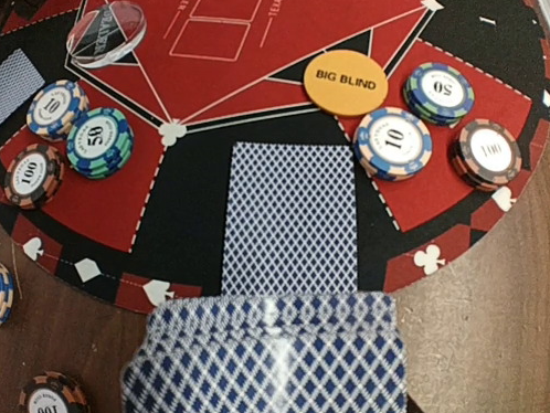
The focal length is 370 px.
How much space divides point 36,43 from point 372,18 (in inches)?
10.21

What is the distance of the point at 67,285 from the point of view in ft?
0.57

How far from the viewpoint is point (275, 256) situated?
0.17m

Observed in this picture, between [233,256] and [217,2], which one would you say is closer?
[233,256]

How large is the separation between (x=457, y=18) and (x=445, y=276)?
0.616 feet

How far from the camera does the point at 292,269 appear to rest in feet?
0.56

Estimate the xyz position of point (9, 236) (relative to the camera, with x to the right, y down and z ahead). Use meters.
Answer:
(-0.161, 0.018, 0.186)

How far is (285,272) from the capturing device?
0.555 feet

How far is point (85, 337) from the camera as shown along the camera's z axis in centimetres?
16.6

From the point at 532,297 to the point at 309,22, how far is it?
214 millimetres

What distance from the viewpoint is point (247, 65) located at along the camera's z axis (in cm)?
21.4

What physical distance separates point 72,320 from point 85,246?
0.04 meters

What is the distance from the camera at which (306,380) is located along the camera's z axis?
0.07 m

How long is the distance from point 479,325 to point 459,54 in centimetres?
17.0

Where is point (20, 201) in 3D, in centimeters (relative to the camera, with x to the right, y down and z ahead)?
(-14.6, -0.3, 18.0)

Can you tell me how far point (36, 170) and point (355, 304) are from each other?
195 millimetres

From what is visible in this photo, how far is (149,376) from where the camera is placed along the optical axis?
0.198 ft

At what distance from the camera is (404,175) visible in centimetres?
17.5

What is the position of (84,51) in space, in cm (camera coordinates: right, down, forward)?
(-13.4, -10.9, 22.2)

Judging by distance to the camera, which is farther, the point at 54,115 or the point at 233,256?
the point at 54,115

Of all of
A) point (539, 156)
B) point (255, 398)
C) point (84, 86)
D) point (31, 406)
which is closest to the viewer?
point (255, 398)

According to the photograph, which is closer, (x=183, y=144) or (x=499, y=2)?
(x=183, y=144)

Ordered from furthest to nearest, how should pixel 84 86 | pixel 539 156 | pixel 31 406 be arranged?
pixel 84 86
pixel 539 156
pixel 31 406
